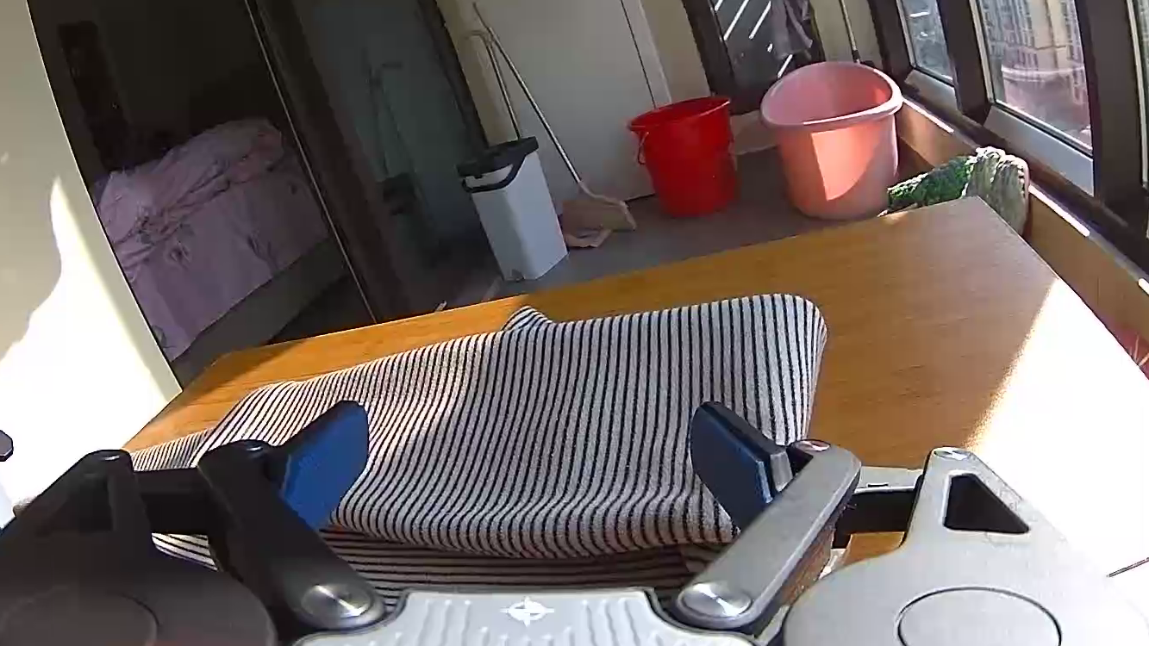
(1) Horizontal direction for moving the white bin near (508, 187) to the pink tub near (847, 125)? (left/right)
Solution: right
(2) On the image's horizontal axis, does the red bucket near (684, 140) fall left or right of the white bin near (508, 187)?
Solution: right
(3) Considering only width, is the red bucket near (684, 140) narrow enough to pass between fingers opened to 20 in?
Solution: yes
